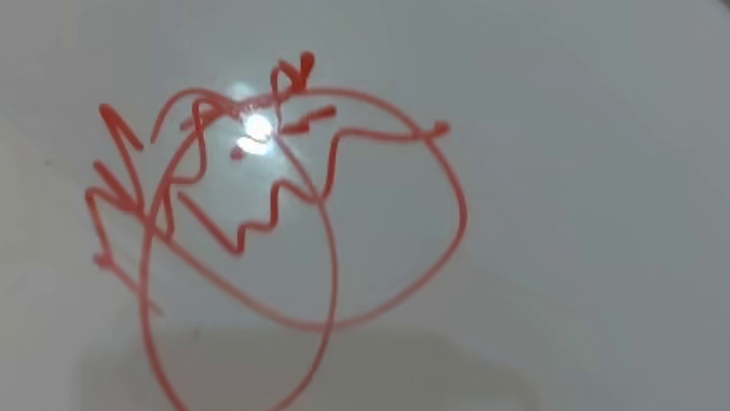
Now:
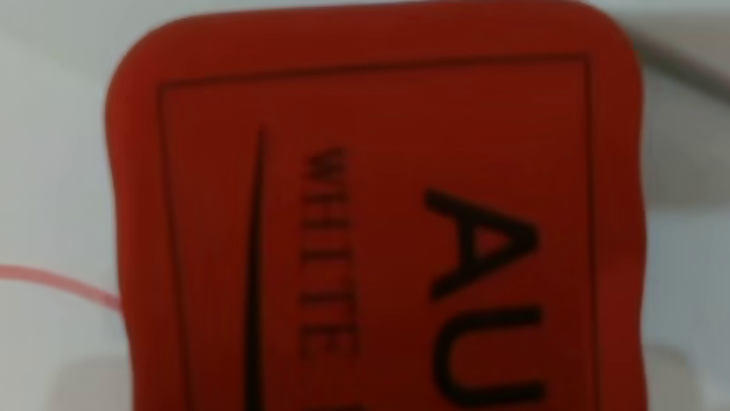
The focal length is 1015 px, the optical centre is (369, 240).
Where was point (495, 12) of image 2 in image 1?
out of view
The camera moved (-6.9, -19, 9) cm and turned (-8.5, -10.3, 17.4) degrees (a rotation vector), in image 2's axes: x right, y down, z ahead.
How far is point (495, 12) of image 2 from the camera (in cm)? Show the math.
In image 1: out of view, so can't triangulate
Estimated depth ≈ 9.2 cm
